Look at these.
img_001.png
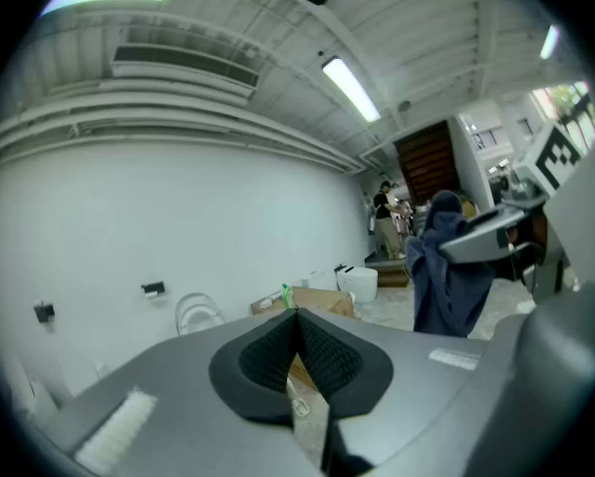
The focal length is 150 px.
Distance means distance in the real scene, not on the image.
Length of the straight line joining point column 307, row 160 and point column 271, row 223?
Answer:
1.53 metres
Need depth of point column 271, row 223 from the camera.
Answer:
1.80 metres
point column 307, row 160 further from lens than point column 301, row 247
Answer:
yes
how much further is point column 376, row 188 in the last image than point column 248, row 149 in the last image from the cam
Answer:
2.48 metres
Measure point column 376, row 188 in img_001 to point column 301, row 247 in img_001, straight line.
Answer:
3.62 metres
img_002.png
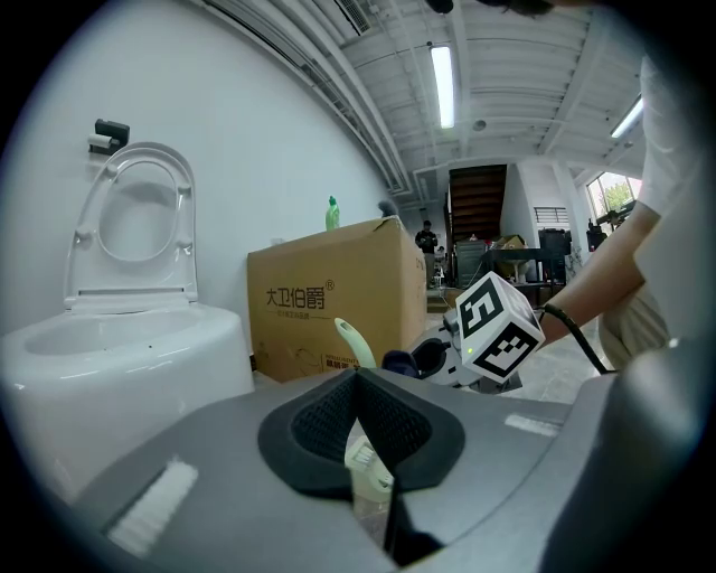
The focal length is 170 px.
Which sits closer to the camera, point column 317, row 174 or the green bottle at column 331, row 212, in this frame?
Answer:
the green bottle at column 331, row 212
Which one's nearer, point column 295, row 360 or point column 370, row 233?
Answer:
point column 370, row 233
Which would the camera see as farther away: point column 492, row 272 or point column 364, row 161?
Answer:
point column 364, row 161
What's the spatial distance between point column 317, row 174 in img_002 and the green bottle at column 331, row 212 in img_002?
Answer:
0.94 metres
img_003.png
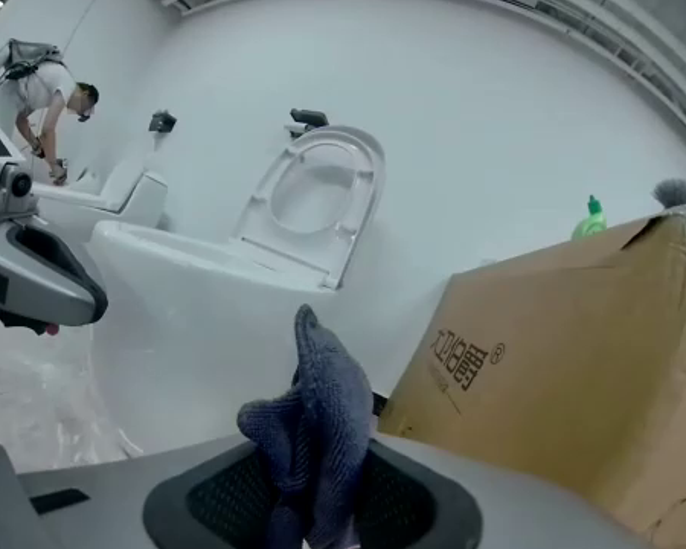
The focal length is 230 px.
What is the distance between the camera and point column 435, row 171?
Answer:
0.90 metres
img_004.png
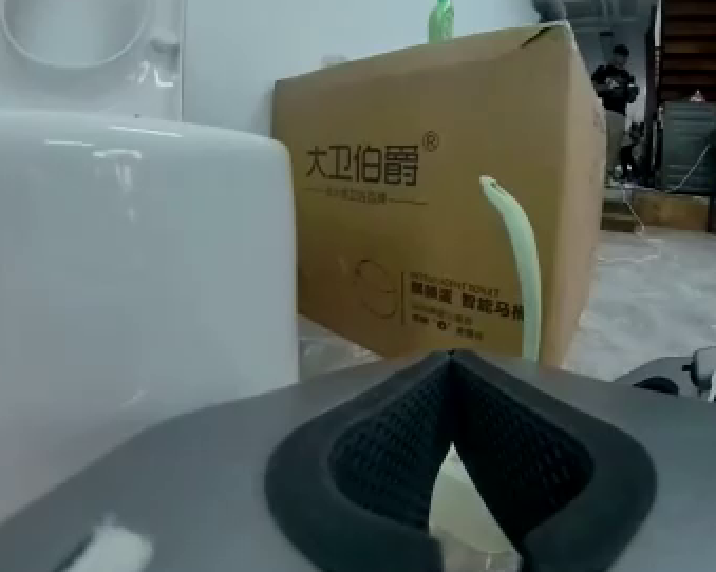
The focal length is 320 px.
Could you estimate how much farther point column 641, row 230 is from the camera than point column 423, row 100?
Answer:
1.25 metres
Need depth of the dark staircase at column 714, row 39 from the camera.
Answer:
1.33 metres
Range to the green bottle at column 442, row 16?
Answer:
0.53 metres
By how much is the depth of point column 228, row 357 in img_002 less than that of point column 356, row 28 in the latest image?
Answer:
0.80 metres
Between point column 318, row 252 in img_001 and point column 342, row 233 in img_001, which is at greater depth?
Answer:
point column 342, row 233 in img_001
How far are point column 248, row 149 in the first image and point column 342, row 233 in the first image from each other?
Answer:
2.16 metres
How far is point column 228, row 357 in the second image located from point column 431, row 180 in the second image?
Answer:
4.21 metres
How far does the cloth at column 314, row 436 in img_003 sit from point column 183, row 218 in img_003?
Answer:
1.41 metres
